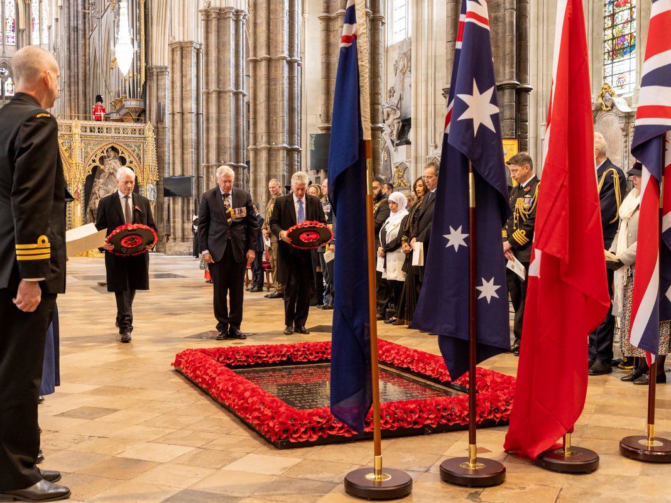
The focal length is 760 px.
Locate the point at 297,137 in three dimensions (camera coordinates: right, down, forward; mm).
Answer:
(-935, -2798, 18810)

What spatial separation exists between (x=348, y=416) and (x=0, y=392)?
1.58 m

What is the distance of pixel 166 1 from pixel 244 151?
7932 mm

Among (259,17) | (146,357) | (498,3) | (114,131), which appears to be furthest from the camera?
(114,131)

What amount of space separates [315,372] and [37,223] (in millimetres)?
3394

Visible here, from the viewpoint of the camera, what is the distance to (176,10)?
27.8 meters

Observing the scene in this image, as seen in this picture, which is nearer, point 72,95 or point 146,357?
point 146,357

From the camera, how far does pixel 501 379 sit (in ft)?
17.6

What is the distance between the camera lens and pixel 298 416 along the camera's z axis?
439cm

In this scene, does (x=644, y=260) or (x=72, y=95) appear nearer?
(x=644, y=260)

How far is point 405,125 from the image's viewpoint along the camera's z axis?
2905 centimetres

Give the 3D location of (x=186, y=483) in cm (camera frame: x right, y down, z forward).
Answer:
(-71, 111, 367)

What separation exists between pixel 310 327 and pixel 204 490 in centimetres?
553

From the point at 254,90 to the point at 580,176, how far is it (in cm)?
1558

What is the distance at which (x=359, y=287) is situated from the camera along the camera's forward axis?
3.64 meters

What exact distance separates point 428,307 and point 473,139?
0.88 meters

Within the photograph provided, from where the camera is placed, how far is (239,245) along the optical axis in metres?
8.18

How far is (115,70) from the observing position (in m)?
35.9

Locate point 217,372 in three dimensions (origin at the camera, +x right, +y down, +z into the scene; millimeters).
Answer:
(-865, 890, 5611)

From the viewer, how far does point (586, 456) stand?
3.91 meters

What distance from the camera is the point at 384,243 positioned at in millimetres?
9384

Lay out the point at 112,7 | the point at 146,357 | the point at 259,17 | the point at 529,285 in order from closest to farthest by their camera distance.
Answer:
the point at 529,285, the point at 146,357, the point at 259,17, the point at 112,7

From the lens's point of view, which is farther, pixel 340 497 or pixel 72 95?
pixel 72 95
